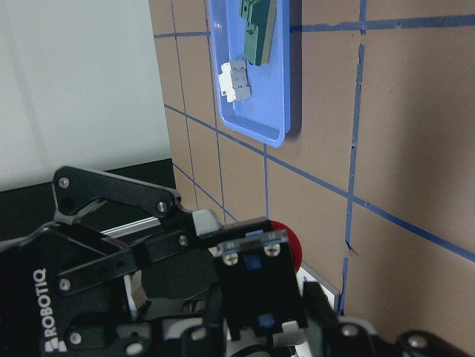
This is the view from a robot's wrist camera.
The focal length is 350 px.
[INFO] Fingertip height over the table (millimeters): 296
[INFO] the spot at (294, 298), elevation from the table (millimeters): 297
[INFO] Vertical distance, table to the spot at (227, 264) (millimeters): 316
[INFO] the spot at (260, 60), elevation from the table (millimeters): 18
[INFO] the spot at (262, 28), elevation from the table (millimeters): 23
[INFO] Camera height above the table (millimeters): 358
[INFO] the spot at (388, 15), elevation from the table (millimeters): 0
